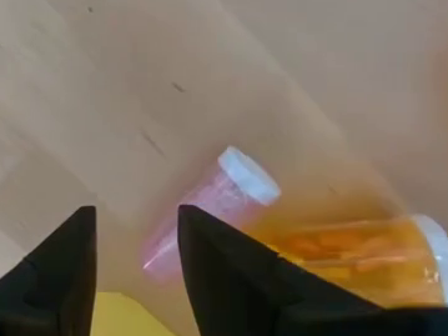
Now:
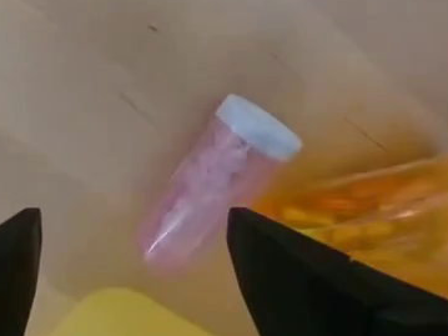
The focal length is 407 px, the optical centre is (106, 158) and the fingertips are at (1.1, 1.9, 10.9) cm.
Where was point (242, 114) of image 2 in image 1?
[237, 163]
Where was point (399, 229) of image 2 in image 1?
[355, 275]
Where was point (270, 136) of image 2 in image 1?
[257, 184]
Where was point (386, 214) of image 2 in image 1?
[345, 261]
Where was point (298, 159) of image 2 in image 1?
[278, 205]
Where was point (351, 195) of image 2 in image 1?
[319, 242]
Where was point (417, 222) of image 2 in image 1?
[369, 271]
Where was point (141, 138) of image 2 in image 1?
[155, 170]
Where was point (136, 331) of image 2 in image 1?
[125, 332]
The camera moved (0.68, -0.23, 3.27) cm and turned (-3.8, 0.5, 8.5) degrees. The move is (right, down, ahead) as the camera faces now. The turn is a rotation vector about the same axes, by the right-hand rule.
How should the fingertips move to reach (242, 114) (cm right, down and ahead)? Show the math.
In image 1: (237, 163)
Lens distortion: small
With the camera's turn undone = (237, 163) rotated by (3.8, -0.5, -8.5) degrees = (231, 117)
Parallax in x = 231 − 242 = -11 px
Pixels from centre = 231 − 106 = 125 px
Depth = (focal length × move right − pixels from centre × move ahead) ÷ parallax = (407 × 0.68 − 125 × 3.27) ÷ (-11) = (276.76 − 408.75) ÷ (-11) = -131.99 ÷ (-11) = 12.0 cm
Right of the camera = (x − centre x) × depth ÷ focal length = (242 − 106) × 12.0 ÷ 407 = 4.0 cm
Down from the camera = (y − centre y) × depth ÷ focal length = (114 − 158) × 12.0 ÷ 407 = -1.3 cm
From the fingertips = (right, down, depth) − fingertips = (4.0, -1.3, 12.0) − (1.1, 1.9, 10.9) = (2.9, -3.2, 1.1) cm
Between the fingers? no
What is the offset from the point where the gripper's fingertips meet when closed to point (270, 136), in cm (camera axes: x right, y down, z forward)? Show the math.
In image 1: (257, 184)
Lens distortion: small
With the camera's turn undone = (257, 184) rotated by (3.8, -0.5, -8.5) degrees = (253, 135)
Parallax in x = 253 − 270 = -17 px
Pixels from centre = 253 − 106 = 147 px
Depth = (focal length × move right − pixels from centre × move ahead) ÷ parallax = (407 × 0.68 − 147 × 3.27) ÷ (-17) = (276.76 − 480.69) ÷ (-17) = -203.93 ÷ (-17) = 12.0 cm
Right of the camera = (x − centre x) × depth ÷ focal length = (270 − 106) × 12.0 ÷ 407 = 4.8 cm
Down from the camera = (y − centre y) × depth ÷ focal length = (136 − 158) × 12.0 ÷ 407 = -0.6 cm
From the fingertips = (right, down, depth) − fingertips = (4.8, -0.6, 12.0) − (1.1, 1.9, 10.9) = (3.7, -2.5, 1.1) cm
Between the fingers? no
